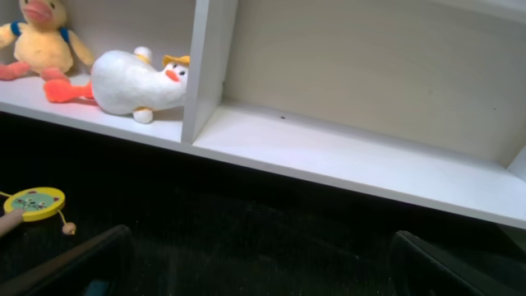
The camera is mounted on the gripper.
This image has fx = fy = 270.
Suppose the lens faces south horizontally: is the white duck plush more to the west or east of the image centre?
Options: west | east
Answer: east
If the image were flipped so that left becomes right, which side of the white duck plush would the wooden handle be on, right or left?
Options: left | right
Answer: right
If a tag for the gripper must sit beside it facing away from the wooden handle, should it go on the gripper's right or left side?
Options: left | right
Answer: right
